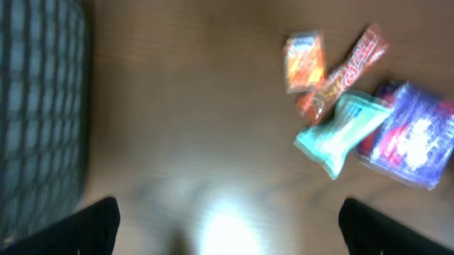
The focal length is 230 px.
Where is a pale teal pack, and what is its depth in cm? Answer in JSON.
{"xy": [327, 141], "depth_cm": 35.6}
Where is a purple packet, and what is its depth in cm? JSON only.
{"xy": [413, 139], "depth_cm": 33.9}
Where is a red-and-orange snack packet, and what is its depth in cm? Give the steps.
Pixel: (316, 101)
Edges: (303, 115), (381, 32)
Size in the image = √((381 - 303)² + (115 - 32)²) = 114 px
True size ≈ 19.6 cm
Depth = focal length · true size / size in the image = 230 · 19.6 / 114 = 39.5 cm
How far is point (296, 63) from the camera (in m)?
0.35
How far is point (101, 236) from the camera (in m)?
0.08
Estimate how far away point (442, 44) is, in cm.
39.4
